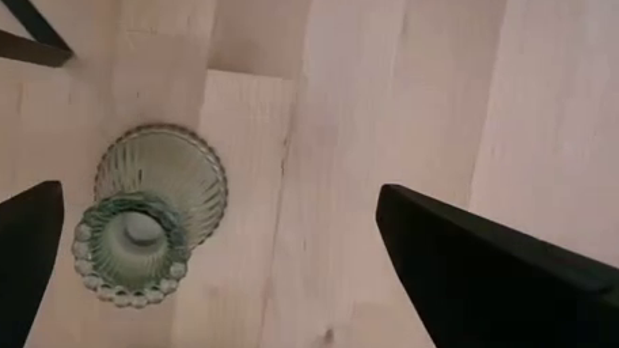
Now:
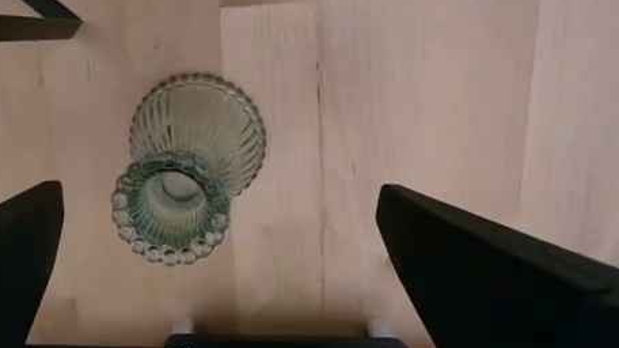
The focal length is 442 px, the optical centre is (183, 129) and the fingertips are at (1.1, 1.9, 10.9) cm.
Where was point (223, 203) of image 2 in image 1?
[184, 252]
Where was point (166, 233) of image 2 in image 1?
[121, 273]
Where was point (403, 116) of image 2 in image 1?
[356, 202]
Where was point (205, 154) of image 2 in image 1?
[171, 203]
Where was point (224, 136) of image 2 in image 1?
[191, 190]
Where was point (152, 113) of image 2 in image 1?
[125, 155]
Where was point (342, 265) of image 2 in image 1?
[279, 340]
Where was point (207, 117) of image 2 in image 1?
[177, 168]
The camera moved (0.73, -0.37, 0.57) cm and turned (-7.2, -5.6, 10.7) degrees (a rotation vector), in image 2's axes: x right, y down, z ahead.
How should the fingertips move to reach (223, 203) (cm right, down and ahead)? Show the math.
Match in image 1: (184, 252)
Lens distortion: small
Corrected for the turn = (184, 252) rotated by (7.2, 5.6, -10.7) degrees = (244, 189)
Disparity in x = 244 - 223 = 21 px
Pixels from centre = 244 - 183 = 61 px
Depth = (focal length * move right - pixels from centre * move ahead) / disparity = (442 * 0.73 - 61 * 0.57) / 21 = (322.66 - 34.77) / 21 = 287.89 / 21 = 13.7 cm
Right of the camera = (x - centre x) * depth / focal length = (223 - 183) * 13.7 / 442 = 1.2 cm
Down from the camera = (y - centre y) * depth / focal length = (203 - 129) * 13.7 / 442 = 2.3 cm
Offset = (right, down, depth) - fingertips = (1.2, 2.3, 13.7) - (1.1, 1.9, 10.9) = (0.1, 0.4, 2.8) cm
Would the fingertips close on that exact spot? no
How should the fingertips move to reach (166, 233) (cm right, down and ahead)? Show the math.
Match in image 1: (121, 273)
Lens distortion: small
Corrected for the turn = (121, 273) rotated by (7.2, 5.6, -10.7) degrees = (187, 218)
Disparity in x = 187 - 166 = 21 px
Pixels from centre = 187 - 183 = 4 px
Depth = (focal length * move right - pixels from centre * move ahead) / disparity = (442 * 0.73 - 4 * 0.57) / 21 = (322.66 - 2.28) / 21 = 320.38 / 21 = 15.3 cm
Right of the camera = (x - centre x) * depth / focal length = (166 - 183) * 15.3 / 442 = -0.6 cm
Down from the camera = (y - centre y) * depth / focal length = (233 - 129) * 15.3 / 442 = 3.6 cm
Offset = (right, down, depth) - fingertips = (-0.6, 3.6, 15.3) - (1.1, 1.9, 10.9) = (-1.7, 1.7, 4.4) cm
Would the fingertips close on that exact spot? no
